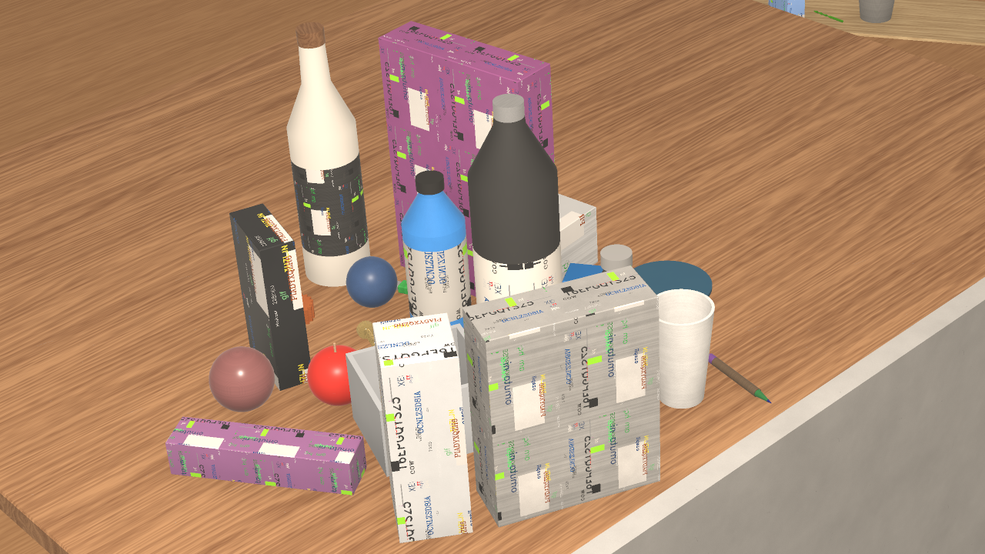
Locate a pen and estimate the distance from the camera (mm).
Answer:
[736,377], 1825 mm

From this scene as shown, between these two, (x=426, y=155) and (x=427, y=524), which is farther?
(x=426, y=155)

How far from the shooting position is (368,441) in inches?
69.88

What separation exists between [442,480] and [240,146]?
0.850 meters

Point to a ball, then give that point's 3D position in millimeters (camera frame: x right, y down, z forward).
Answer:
(372, 282), at (-131, 5, 1954)

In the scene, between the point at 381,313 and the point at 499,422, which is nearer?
the point at 499,422

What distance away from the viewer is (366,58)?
2.546 metres

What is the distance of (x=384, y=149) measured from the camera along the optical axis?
230.7cm

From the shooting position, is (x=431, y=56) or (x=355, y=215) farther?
(x=355, y=215)

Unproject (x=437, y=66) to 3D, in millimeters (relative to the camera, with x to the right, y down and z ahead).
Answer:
(-57, -219, 1868)

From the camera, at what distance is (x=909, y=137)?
225.5cm

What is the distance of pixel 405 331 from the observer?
1588 mm

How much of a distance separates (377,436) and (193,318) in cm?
36.1

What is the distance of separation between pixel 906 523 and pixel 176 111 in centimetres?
128.0

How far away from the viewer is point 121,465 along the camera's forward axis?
1.772 metres

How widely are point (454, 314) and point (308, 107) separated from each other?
272 mm

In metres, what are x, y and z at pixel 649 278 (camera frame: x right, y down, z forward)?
(0.175, 0.001, 2.002)

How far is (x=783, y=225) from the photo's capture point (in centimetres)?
208.9

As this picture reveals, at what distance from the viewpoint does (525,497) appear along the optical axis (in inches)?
65.04
